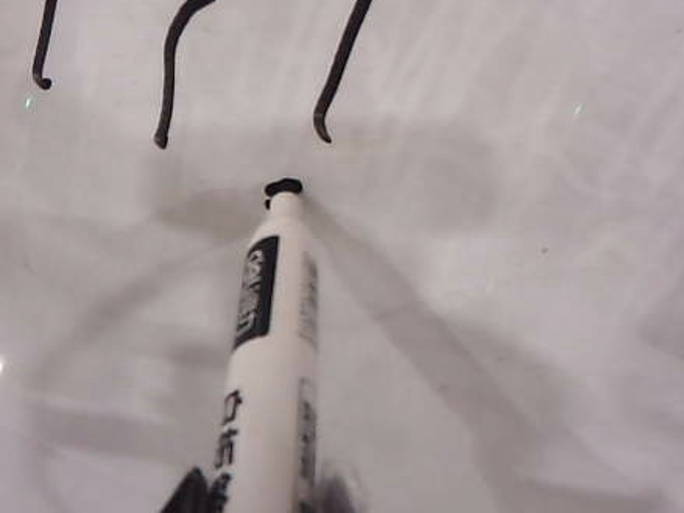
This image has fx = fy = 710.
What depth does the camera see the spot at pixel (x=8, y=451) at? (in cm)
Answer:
24.5 centimeters
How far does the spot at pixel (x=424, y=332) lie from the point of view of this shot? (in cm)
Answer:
18.1 centimeters
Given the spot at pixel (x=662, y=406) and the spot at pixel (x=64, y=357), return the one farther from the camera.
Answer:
the spot at pixel (x=64, y=357)
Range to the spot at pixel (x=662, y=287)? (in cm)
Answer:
16.0 centimeters
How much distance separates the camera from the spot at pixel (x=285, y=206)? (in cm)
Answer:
15.5 centimeters
